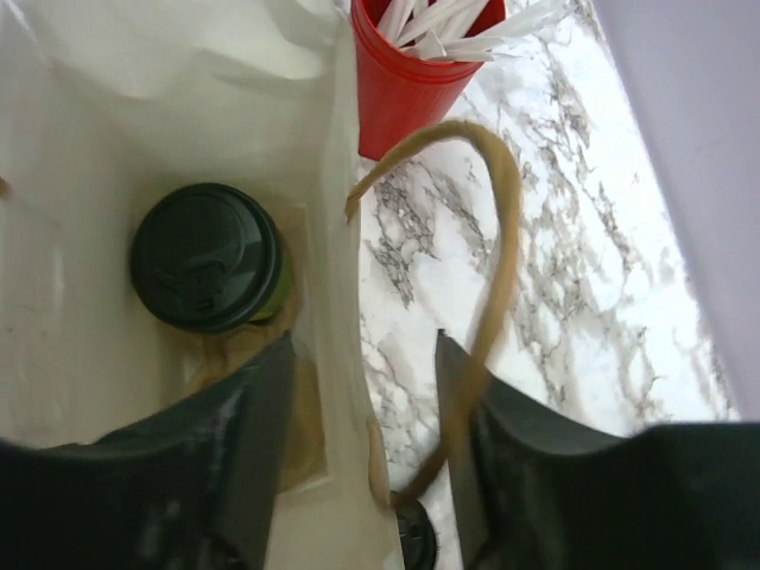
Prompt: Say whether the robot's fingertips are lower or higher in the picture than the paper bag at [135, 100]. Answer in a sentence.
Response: The robot's fingertips are lower in the picture.

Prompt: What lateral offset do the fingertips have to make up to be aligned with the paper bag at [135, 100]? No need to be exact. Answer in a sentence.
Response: The left/right displacement of the paper bag relative to the tool tip is 4in left.

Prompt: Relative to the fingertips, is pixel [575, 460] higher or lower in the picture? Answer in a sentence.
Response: In the picture, pixel [575, 460] appears lower than the fingertips.

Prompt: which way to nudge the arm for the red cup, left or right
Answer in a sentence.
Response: The red cup lies to the gripper's right.

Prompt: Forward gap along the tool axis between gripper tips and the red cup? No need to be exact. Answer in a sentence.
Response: The axial distance from the jaws to the red cup is 10in.

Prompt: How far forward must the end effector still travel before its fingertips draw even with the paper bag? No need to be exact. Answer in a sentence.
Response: Depth-wise, along the approach, the paper bag lies in front of the fingers by 4in.

